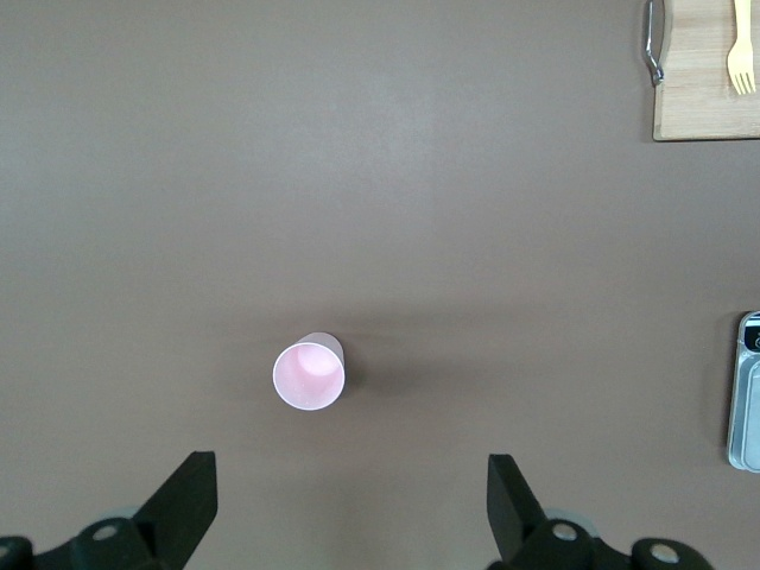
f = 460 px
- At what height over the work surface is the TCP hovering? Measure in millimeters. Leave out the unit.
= 399
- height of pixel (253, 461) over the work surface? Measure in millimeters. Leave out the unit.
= 0
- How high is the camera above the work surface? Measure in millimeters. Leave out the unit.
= 550
